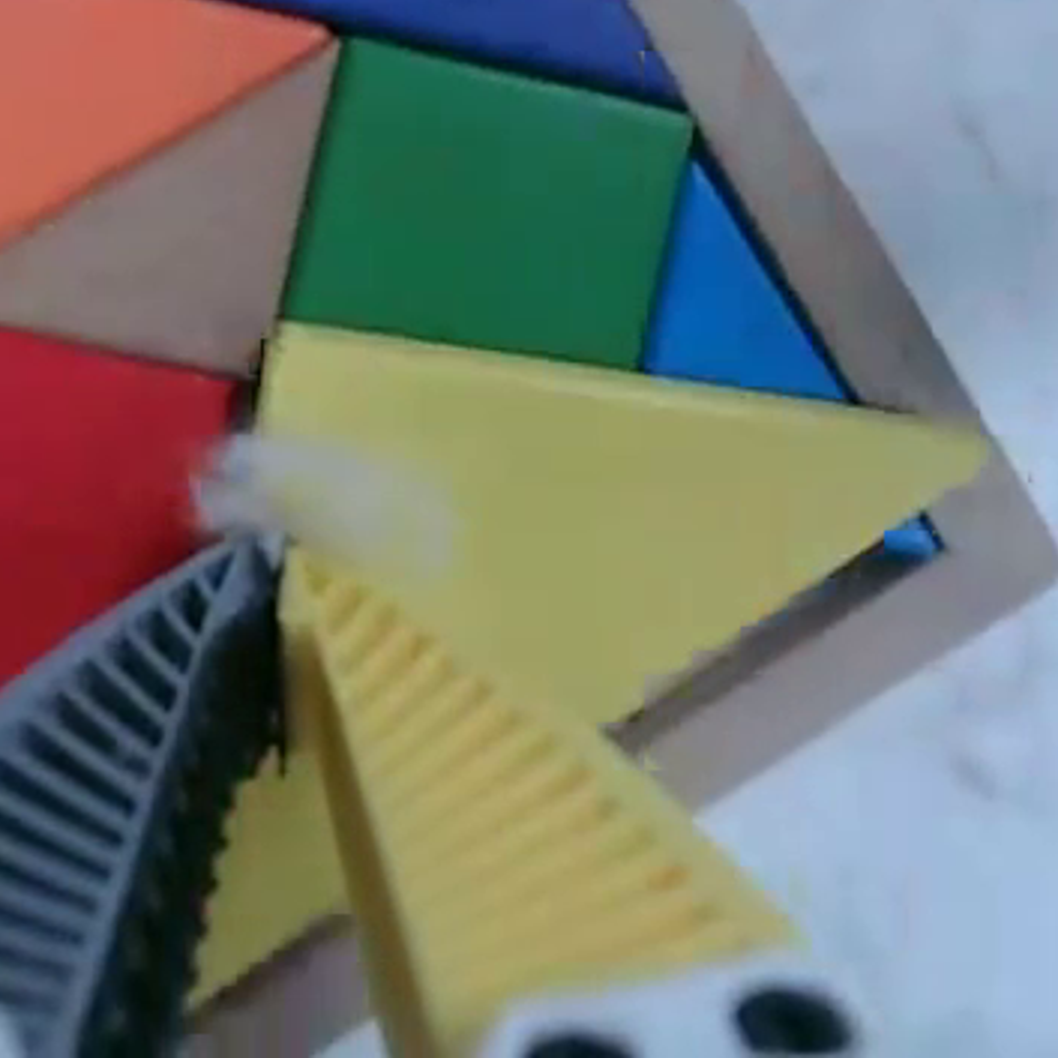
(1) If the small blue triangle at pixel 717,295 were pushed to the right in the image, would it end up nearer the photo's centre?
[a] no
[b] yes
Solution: a
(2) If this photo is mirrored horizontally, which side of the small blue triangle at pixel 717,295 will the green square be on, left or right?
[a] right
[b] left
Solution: a
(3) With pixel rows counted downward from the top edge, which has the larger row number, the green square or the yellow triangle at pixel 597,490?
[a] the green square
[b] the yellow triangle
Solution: b
